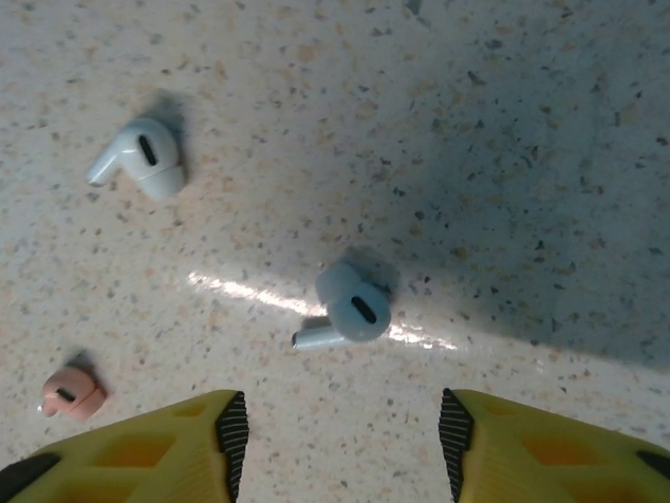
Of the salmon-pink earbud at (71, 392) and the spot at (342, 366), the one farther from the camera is the salmon-pink earbud at (71, 392).
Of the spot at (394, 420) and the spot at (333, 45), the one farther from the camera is the spot at (394, 420).
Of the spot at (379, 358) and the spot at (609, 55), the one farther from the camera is the spot at (379, 358).
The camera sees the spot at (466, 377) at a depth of 4.5 in.
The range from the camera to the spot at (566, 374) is 4.2 in.
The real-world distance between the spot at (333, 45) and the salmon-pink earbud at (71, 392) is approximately 5.9 in.
